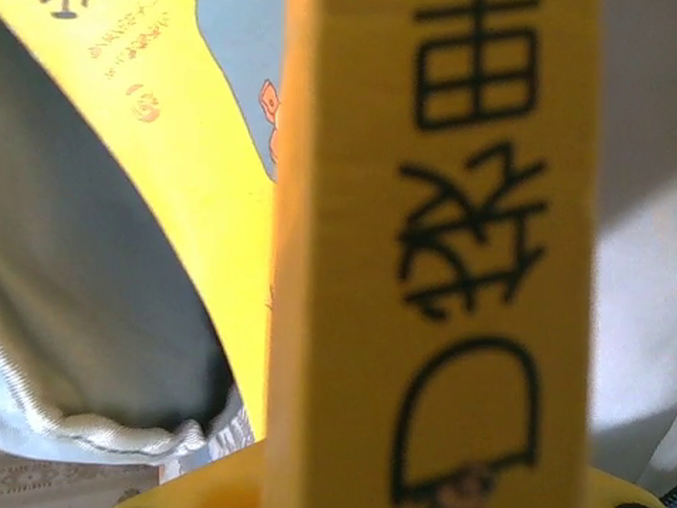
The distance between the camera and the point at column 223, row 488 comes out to 70 mm.
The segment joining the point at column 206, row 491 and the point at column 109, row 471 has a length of 830 mm.
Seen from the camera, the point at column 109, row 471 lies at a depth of 794 mm.
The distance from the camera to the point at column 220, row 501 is 67 mm.
